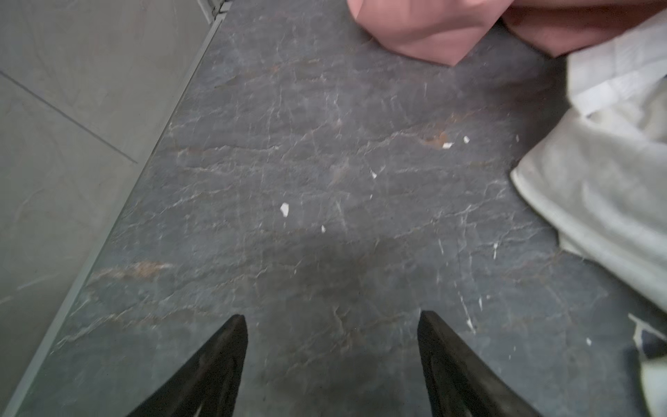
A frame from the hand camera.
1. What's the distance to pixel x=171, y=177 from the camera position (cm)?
About 21.1cm.
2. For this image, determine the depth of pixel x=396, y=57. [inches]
About 8.8in.
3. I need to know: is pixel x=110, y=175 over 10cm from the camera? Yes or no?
Yes.
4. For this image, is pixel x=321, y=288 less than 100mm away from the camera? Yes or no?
No.
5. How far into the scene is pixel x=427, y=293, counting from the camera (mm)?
About 136mm.
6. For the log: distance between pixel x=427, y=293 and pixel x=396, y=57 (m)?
About 0.198m.
